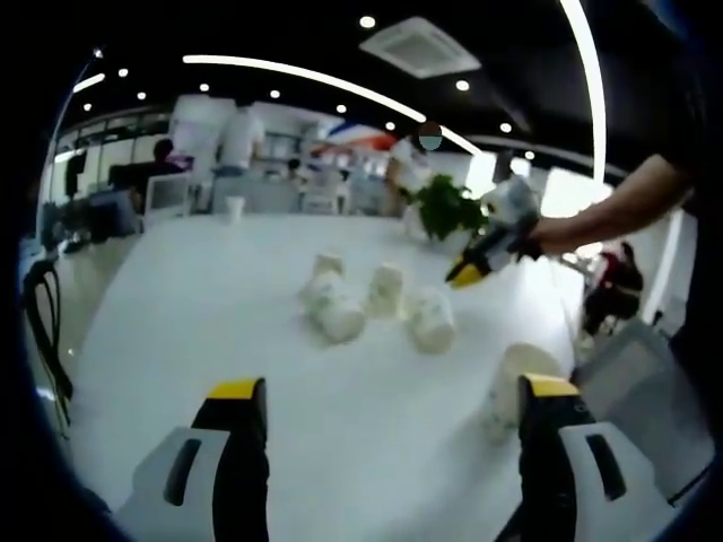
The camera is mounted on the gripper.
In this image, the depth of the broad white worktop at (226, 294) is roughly 35 cm.
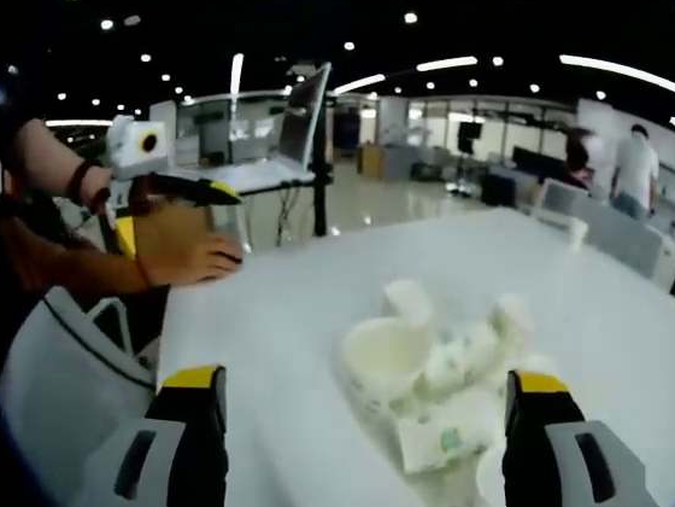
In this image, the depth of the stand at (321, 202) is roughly 73 cm.
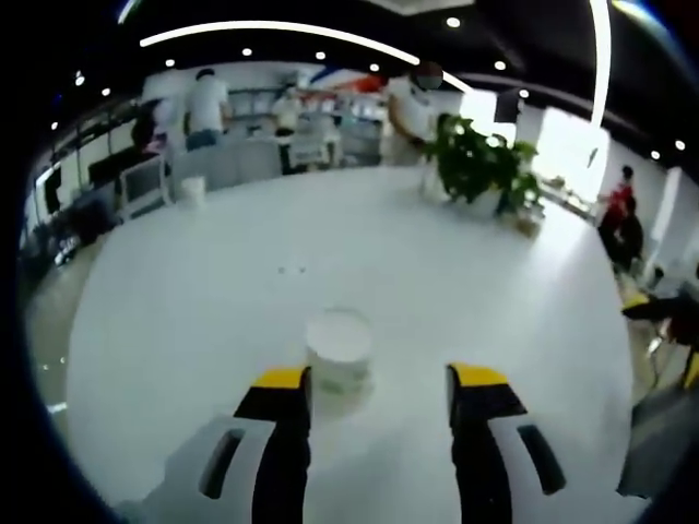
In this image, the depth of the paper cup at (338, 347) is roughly 15 cm.
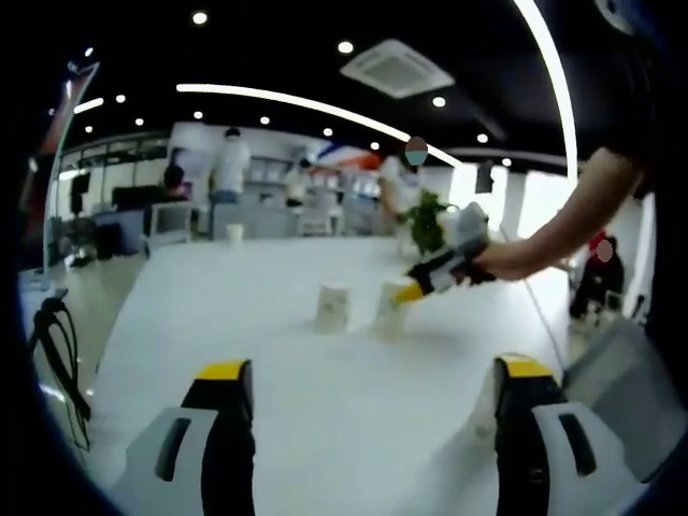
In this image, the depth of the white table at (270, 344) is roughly 33 cm.
